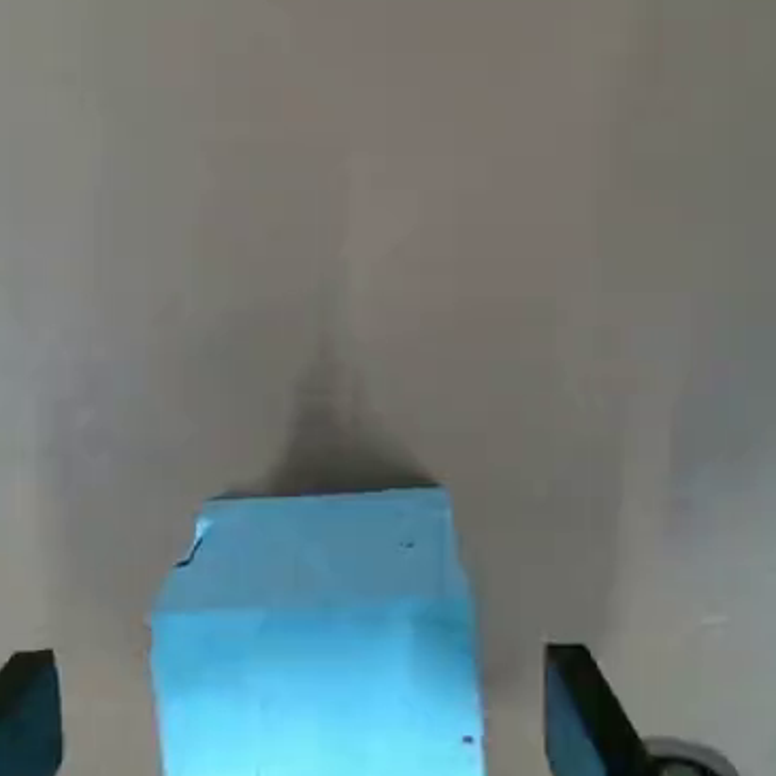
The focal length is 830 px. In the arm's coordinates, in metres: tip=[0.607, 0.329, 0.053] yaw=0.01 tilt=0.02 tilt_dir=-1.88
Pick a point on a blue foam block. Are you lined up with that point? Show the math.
Blue foam block: pixel (320, 704)
Spot straight below the gripper: (309, 653)
Error right in the image: about 0.003 m
Error up in the image: about -0.004 m
Image right, in the arm's axes = (cos(yaw), sin(yaw)) = (cos(0.01), sin(0.01)) = (1.000, 0.010)
Image up, in the arm's axes = (-sin(yaw), cos(yaw)) = (-0.010, 1.000)
Move = error right * image right + error up * image up = 0.003 * (1.000, 0.010) + (-0.004) * (-0.010, 1.000) = (0.003, -0.004) m
Target = tip + move = (0.607, 0.329) + (0.003, -0.004) = (0.610, 0.325) m
Length of the move = sqrt(0.003^2 + (-0.004)^2) = 0.005 m
Lined up (within 0.02 m)? 0.005 < 0.02, so yes
